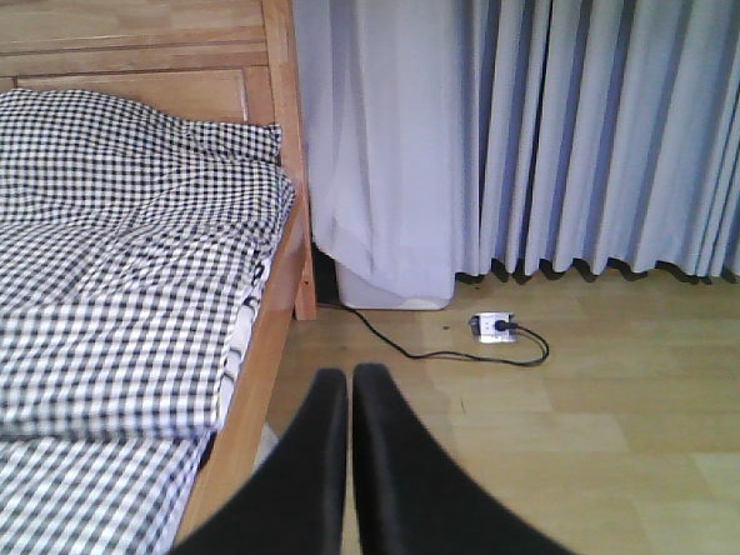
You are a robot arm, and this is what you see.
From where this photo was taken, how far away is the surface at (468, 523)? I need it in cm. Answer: Looks like 7.1 cm.
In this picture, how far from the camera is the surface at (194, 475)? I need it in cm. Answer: I'd estimate 78.1 cm.
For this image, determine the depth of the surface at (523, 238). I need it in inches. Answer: About 76.0 in from the camera.
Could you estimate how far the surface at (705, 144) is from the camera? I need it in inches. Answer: It's about 70.3 in away.
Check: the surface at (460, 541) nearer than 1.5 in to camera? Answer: No.
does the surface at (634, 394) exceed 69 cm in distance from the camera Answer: Yes.
